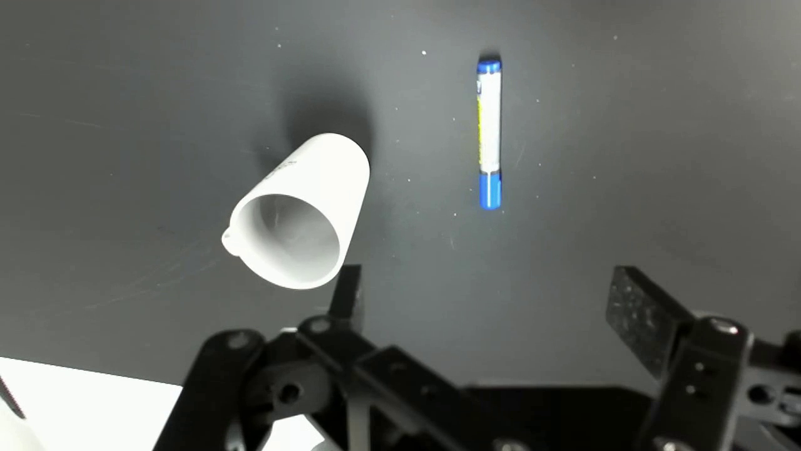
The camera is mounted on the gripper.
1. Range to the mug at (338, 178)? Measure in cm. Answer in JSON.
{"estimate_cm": 35.2}
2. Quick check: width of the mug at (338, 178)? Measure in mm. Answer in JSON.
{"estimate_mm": 77}
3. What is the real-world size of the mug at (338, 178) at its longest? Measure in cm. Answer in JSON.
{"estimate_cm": 14.2}
